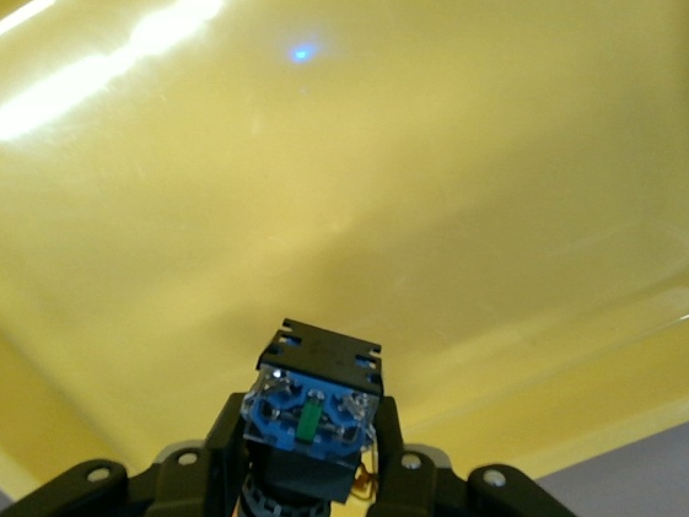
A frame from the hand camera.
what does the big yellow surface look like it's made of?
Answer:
shiny plastic
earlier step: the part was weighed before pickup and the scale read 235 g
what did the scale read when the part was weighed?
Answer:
235 g
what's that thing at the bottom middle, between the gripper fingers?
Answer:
a blocky black and blue part
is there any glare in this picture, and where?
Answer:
yes, a bright streak at the top left
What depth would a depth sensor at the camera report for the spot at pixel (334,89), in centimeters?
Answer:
16.1
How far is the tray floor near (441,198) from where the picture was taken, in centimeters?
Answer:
17.9
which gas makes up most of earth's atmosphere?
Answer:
nitrogen
